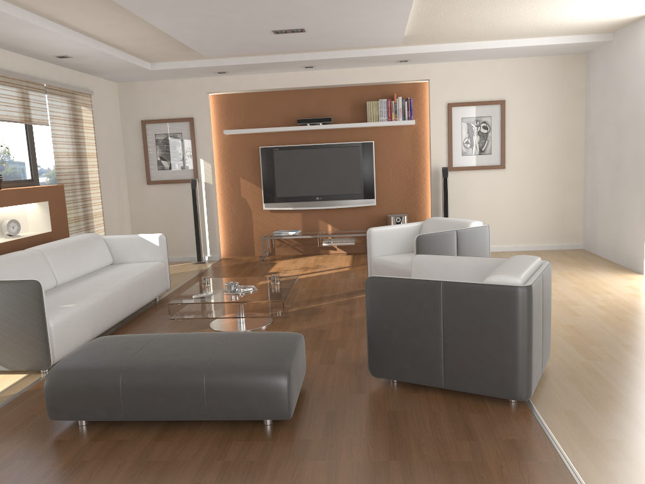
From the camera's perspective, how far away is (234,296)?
14.5 ft

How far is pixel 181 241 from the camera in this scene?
7.92m

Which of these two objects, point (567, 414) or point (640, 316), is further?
point (640, 316)

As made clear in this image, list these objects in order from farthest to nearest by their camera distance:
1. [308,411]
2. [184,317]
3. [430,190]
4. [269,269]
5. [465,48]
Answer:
[430,190]
[269,269]
[465,48]
[184,317]
[308,411]

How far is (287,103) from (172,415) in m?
5.68

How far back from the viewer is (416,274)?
3823 mm

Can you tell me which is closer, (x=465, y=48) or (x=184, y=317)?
(x=184, y=317)

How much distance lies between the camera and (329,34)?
17.4 ft

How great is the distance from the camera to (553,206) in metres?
7.41

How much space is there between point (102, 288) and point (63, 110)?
2.75m

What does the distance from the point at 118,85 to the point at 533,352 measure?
6.73 meters

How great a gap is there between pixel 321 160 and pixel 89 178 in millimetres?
2991

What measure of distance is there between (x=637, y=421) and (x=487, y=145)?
5.14m

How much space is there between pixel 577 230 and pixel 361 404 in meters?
5.50

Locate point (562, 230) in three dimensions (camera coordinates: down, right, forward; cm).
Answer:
(-16, 320, 744)

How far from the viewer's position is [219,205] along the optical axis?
805cm

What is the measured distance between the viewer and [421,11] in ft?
16.2

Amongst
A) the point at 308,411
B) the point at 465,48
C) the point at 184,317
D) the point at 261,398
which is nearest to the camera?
the point at 261,398

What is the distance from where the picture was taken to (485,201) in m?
7.48

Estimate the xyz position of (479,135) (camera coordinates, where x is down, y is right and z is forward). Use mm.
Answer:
(-1396, 2067, 7346)

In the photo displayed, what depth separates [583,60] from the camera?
7.11 meters

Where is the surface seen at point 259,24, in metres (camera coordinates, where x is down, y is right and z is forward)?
(-1.87, -0.55, 4.82)

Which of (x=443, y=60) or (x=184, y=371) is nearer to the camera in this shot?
(x=184, y=371)
